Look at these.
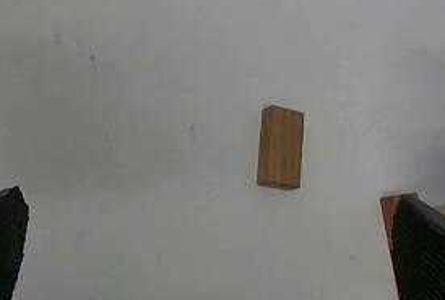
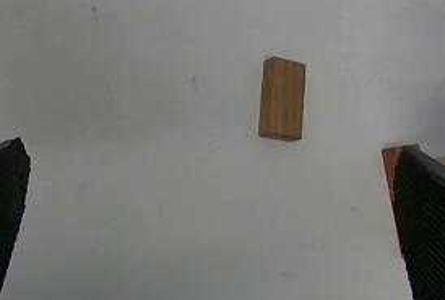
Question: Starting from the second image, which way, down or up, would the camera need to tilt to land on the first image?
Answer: Up.

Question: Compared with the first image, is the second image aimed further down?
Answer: Yes.

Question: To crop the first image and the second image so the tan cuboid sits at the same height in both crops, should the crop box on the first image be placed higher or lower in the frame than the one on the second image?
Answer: Lower.

